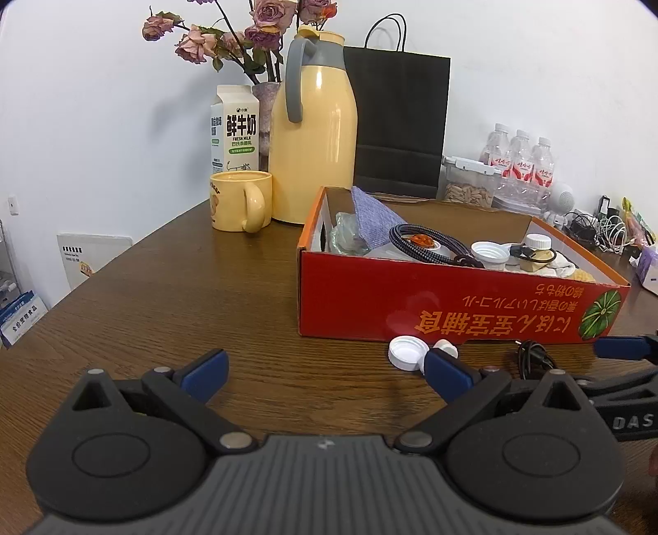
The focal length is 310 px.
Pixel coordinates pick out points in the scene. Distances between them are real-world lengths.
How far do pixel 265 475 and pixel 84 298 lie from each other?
0.32 meters

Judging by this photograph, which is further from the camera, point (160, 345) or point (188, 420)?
point (160, 345)

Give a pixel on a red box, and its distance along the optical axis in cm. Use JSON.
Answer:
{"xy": [452, 305], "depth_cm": 20.9}

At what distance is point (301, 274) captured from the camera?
20.6 cm

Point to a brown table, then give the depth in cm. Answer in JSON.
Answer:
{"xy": [173, 288], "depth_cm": 28.3}

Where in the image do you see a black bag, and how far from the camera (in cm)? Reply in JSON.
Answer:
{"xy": [401, 128], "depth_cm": 52.3}

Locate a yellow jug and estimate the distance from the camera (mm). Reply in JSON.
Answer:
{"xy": [315, 136], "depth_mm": 413}

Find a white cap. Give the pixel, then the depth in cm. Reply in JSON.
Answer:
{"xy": [406, 353], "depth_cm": 20.7}

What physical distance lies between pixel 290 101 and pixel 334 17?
378 mm

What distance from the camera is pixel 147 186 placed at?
0.73 metres

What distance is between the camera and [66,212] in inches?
30.89

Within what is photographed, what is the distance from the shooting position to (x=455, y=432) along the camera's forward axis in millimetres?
61

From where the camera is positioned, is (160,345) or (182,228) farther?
(182,228)

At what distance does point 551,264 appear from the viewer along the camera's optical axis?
24.4cm

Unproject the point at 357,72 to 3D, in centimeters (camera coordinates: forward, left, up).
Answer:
(49.2, -5.9, 38.6)

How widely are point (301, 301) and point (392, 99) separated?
1.555 ft

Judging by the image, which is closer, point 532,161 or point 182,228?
point 182,228

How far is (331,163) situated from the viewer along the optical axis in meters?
0.44

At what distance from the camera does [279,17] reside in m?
0.37

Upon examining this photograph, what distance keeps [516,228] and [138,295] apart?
508 mm

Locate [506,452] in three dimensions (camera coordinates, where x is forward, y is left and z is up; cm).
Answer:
(4.8, -3.7, -3.7)

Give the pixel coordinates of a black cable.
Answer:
(533, 358)

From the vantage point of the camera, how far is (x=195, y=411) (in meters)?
0.07
